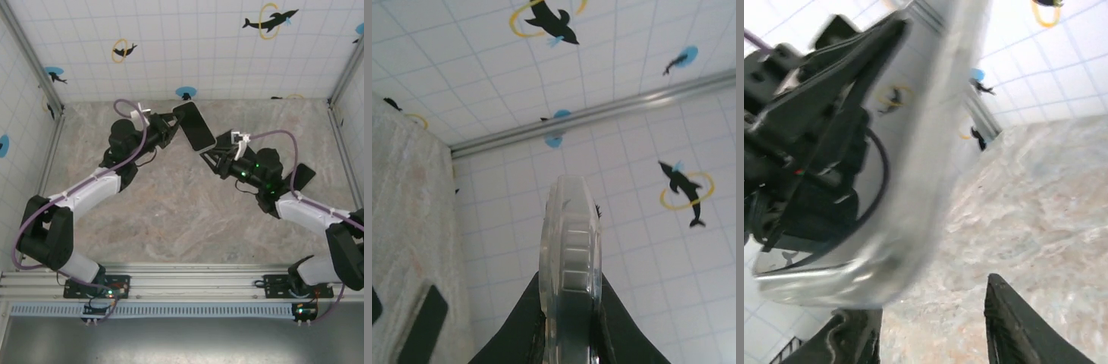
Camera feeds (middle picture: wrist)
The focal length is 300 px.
Measured from the camera, pixel 423,281 is 530 mm away.
Comparing how far pixel 621,71 and pixel 480,39 are from the camera, the nearer is pixel 480,39.
From the lens, pixel 659,58 is about 638 mm away.
The distance from the camera to pixel 606,35 comes out to 545 mm.
